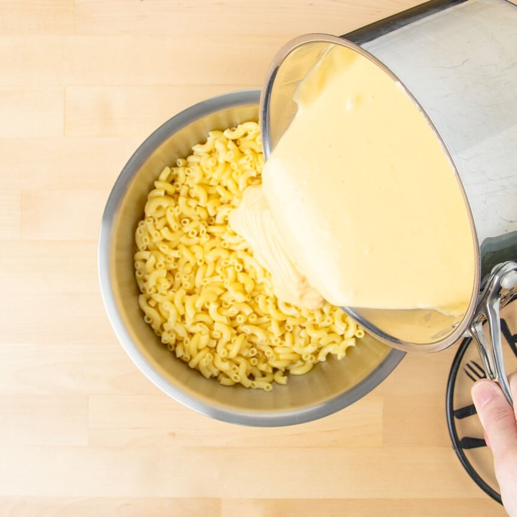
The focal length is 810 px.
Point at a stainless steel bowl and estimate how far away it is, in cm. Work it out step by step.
Location: (148, 347)
Endpoints: (131, 157), (290, 424)
Apparent span = sqrt((290 - 131)^2 + (424 - 157)^2) = 311 px
Actual span ≈ 24.0 cm
Distance from the camera = focal length * actual span / apparent span = 810 * 24.0 / 311 = 62.5 cm
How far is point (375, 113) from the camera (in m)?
0.499
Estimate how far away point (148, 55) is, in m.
0.686
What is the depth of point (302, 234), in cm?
54.7
